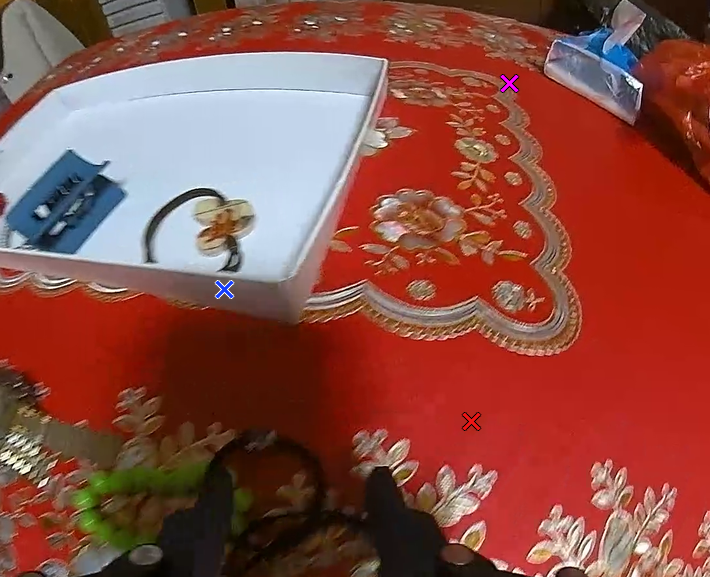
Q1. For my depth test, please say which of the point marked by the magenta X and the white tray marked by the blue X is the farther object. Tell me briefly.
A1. The point marked by the magenta X is more distant.

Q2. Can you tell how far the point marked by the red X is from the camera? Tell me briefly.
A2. It's about 14.9 centimeters away.

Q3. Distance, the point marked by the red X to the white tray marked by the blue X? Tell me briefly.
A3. I'd say 11.3 centimeters.

